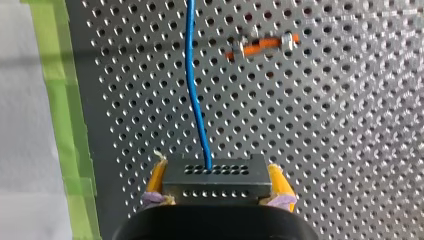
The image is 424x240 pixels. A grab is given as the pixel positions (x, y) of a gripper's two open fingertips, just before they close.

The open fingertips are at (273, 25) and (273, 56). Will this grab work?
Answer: Yes

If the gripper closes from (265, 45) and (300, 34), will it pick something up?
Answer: No

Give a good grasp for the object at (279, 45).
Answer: [[262, 20], [266, 64]]

